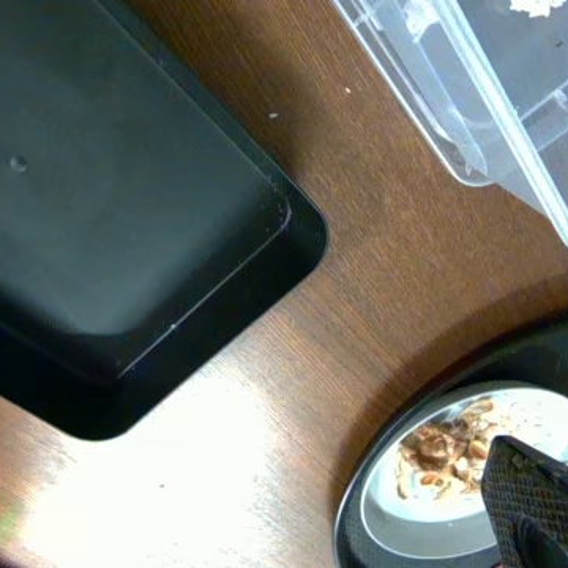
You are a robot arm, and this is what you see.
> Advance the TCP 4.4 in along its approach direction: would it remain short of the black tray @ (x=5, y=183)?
Yes.
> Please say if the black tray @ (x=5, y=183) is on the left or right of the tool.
left
